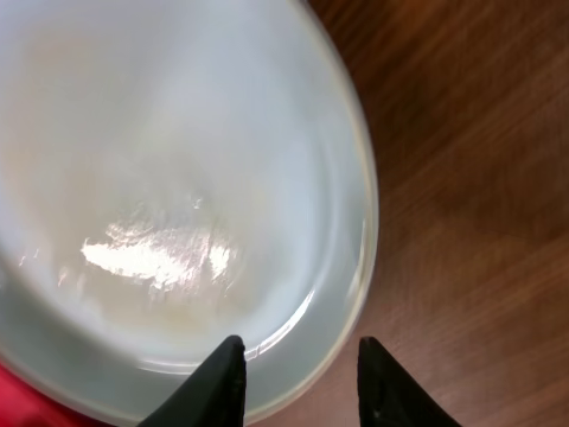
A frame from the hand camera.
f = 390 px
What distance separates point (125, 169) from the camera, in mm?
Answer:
144
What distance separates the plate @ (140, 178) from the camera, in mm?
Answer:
143
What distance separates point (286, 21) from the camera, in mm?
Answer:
108
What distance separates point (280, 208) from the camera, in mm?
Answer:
131
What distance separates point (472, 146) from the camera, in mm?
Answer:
113
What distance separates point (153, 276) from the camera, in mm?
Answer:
160
